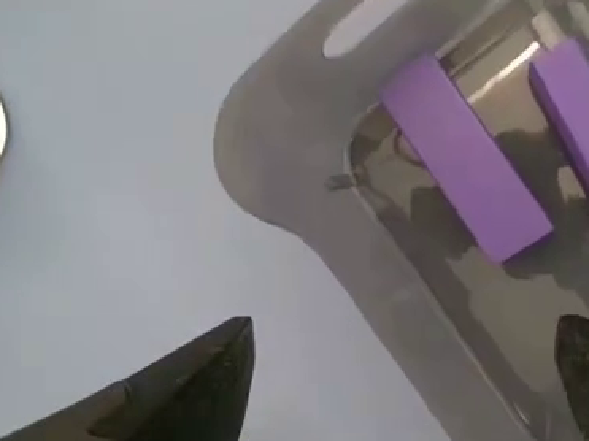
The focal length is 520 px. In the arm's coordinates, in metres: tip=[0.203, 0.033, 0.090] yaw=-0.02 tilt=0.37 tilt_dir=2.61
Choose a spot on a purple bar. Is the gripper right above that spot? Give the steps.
Purple bar: pixel (483, 187)
Where the gripper would land: (463, 251)
Offset right in the image ≈ 0.008 m
Offset up in the image ≈ 0.026 m
Image right, in the arm's axes = (cos(yaw), sin(yaw)) = (cos(-0.02), sin(-0.02)) = (1.000, -0.020)
Image up, in the arm's axes = (-sin(yaw), cos(yaw)) = (0.020, 1.000)
Move = offset right × image right + offset up × image up = 0.008 × (1.000, -0.020) + 0.026 × (0.020, 1.000) = (0.009, 0.026) m
Goal = tip + move = (0.203, 0.033) + (0.009, 0.026) = (0.212, 0.059) m
Distance to move = √(0.009² + 0.026²) = 0.028 m
Lined up (within 0.02 m)? 0.028 ≥ 0.02, so no
